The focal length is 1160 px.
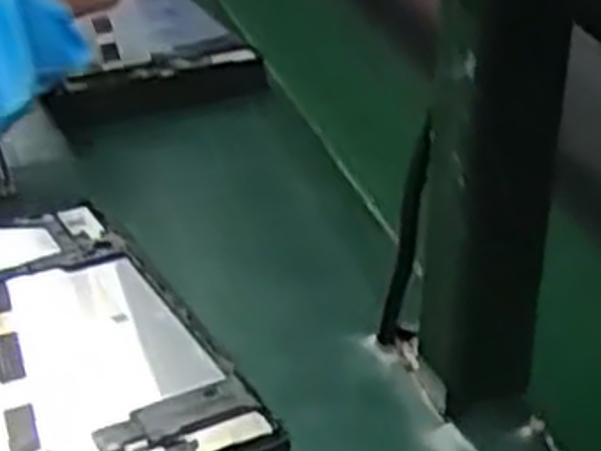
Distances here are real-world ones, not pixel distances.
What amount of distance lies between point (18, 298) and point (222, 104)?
11.33 inches

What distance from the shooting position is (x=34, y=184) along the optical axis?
75.0 cm

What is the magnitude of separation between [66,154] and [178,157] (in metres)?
0.07

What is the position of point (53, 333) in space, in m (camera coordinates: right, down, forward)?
(-0.120, 0.053, 0.575)

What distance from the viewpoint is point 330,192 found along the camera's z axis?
0.77m

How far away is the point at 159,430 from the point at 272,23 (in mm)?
878

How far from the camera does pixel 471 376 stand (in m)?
0.55

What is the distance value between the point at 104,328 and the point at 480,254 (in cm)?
19.3

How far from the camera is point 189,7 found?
925 mm

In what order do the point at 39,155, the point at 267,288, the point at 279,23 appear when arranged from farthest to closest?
the point at 279,23, the point at 39,155, the point at 267,288

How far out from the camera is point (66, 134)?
2.590ft

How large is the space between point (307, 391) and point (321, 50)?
0.76 meters

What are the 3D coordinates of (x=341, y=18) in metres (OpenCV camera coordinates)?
(0.045, -0.227, 1.303)

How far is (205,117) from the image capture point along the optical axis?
0.83 metres

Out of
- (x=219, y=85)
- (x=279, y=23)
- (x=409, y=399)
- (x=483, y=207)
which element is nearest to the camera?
(x=483, y=207)

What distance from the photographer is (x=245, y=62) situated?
849 mm

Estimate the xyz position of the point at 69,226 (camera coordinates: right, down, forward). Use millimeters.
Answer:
(-126, 1, 652)

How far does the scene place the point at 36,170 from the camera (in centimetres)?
75.3

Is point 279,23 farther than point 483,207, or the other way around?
point 279,23

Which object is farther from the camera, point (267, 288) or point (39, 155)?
point (39, 155)

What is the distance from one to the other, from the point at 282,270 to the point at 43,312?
0.495 feet

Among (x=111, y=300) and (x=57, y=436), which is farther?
(x=111, y=300)

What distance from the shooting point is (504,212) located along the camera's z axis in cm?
49.7
